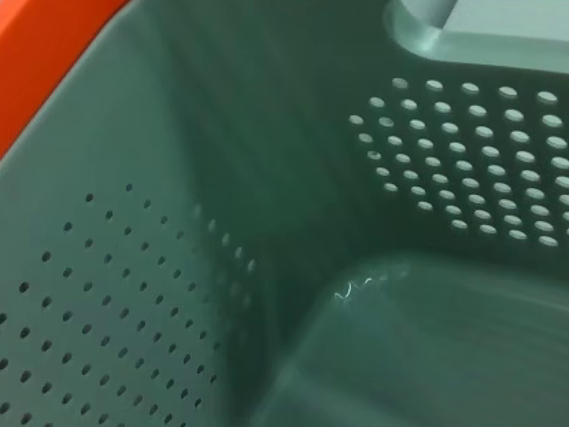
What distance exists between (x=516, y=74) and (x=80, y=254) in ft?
0.42

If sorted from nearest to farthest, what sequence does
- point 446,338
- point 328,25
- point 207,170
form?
point 328,25, point 207,170, point 446,338

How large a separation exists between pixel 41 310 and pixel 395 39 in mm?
123

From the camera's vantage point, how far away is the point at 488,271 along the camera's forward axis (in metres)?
0.32

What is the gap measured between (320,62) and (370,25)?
2.5 centimetres

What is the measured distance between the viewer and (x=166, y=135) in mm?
249

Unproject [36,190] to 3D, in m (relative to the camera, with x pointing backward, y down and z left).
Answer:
(-0.220, -0.006, 0.066)

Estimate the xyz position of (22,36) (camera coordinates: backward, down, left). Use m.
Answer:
(-0.202, -0.044, 0.065)

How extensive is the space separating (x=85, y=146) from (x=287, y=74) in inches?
2.49

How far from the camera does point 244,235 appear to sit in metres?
0.29

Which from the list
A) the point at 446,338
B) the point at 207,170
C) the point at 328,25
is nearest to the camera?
the point at 328,25

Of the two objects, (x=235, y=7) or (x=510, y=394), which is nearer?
(x=235, y=7)

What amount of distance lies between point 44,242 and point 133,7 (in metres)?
0.07

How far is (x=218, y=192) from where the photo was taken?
0.28 m

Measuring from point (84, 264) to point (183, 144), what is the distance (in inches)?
1.85

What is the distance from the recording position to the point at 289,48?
0.24 meters

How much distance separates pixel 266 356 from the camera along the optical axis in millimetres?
331

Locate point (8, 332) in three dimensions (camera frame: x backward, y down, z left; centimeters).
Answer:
(-22.8, 3.3, 7.5)

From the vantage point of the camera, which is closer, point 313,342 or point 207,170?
point 207,170

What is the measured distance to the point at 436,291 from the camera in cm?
32.7

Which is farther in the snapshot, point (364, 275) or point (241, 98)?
point (364, 275)

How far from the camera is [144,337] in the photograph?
0.27 meters

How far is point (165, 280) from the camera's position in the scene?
0.27m
